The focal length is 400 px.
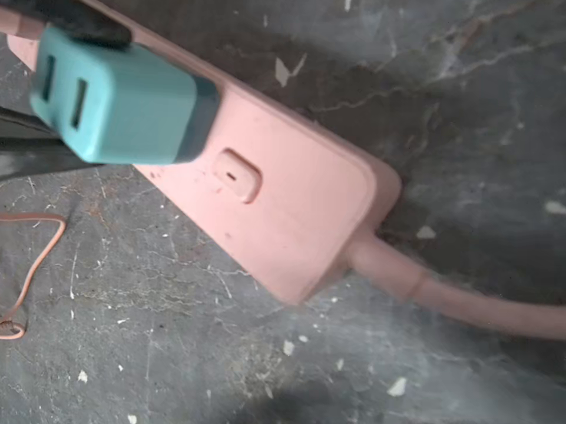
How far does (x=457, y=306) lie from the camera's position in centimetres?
11.9

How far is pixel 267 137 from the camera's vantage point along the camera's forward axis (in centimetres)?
12.5

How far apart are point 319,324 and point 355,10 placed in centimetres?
9.6

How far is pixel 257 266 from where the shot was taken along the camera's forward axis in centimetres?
12.8

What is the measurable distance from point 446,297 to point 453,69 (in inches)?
2.25

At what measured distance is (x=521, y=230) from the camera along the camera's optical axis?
12.3 cm

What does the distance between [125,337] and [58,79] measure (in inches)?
5.86

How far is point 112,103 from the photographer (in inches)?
3.80

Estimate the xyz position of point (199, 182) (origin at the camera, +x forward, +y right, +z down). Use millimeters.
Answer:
(137, -30, -10)

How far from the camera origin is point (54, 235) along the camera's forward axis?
241mm

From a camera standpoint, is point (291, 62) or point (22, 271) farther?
point (22, 271)

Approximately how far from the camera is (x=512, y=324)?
11.6 cm

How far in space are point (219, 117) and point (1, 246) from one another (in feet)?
0.896

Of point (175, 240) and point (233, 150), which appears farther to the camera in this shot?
point (175, 240)

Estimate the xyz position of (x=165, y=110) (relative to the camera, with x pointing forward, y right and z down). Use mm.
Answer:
(111, -34, -27)

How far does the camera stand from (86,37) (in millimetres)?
99
